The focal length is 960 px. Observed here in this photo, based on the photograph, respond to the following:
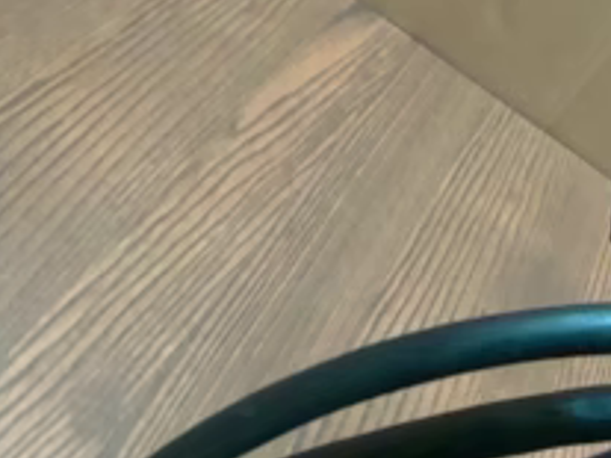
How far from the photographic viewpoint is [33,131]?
66.1 centimetres

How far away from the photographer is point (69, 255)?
61.1 cm

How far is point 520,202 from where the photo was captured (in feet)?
2.757

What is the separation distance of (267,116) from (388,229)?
5.20 inches

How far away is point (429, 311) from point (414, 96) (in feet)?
0.807

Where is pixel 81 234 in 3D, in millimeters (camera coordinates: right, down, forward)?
(-141, 4, 624)

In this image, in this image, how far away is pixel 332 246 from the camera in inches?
27.95

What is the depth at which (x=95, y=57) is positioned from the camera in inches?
28.81

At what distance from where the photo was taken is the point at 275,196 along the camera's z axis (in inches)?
28.19

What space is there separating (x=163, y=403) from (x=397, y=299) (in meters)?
0.205

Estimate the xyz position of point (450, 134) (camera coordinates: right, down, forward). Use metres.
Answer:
(0.131, -0.085, 0.856)

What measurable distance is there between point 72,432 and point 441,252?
1.088ft

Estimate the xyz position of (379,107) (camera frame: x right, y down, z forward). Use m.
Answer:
(0.066, -0.105, 0.836)

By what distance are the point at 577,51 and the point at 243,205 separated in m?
0.364

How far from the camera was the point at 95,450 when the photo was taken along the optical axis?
53.7cm

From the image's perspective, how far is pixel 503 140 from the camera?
889 millimetres

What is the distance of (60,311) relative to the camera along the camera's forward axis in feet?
1.913
